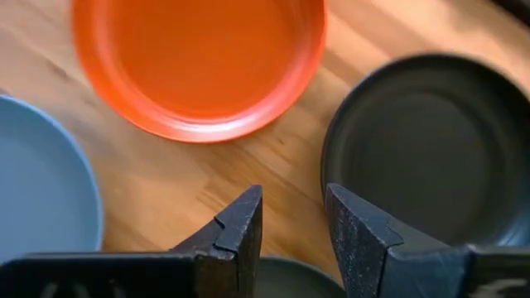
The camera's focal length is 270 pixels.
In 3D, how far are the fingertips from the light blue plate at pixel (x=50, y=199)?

roughly 23.6 centimetres

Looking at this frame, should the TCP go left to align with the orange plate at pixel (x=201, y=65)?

yep

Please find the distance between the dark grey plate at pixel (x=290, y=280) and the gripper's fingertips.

roughly 14.9 centimetres

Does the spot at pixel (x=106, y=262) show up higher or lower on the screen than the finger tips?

lower

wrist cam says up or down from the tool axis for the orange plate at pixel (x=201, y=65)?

up

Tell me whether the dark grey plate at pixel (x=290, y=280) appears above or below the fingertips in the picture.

below

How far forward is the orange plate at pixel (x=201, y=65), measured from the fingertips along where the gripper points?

roughly 14.7 centimetres

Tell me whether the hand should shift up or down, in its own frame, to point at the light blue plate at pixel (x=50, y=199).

down

